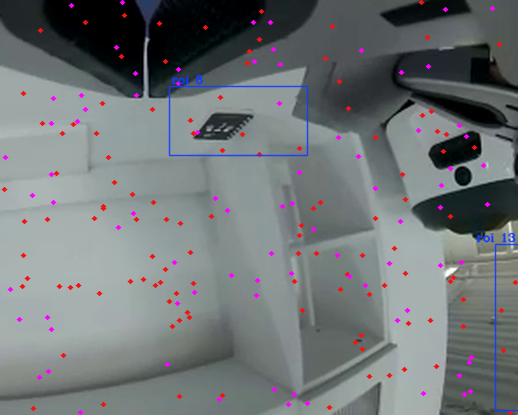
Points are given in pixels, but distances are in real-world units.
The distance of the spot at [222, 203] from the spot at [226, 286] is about 20.0 cm.
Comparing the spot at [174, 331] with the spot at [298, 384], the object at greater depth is the spot at [174, 331].
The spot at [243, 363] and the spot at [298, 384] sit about 18.0 cm from each other.
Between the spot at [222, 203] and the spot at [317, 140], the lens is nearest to the spot at [222, 203].
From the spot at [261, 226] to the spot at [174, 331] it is 33.1 cm.
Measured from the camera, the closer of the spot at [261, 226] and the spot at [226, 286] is the spot at [261, 226].
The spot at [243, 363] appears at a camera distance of 57.7 cm.
